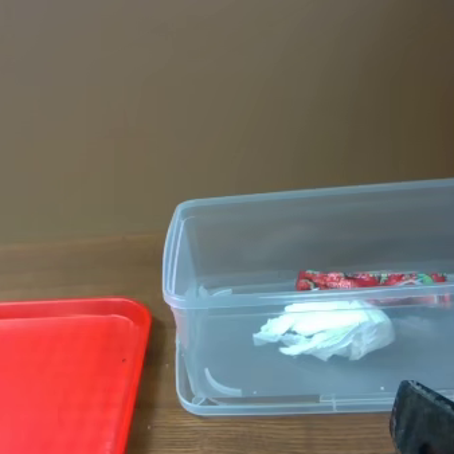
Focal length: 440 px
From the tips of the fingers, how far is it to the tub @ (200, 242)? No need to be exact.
About 36 centimeters.
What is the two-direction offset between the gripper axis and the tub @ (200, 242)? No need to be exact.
Right 2 centimeters, down 12 centimeters.
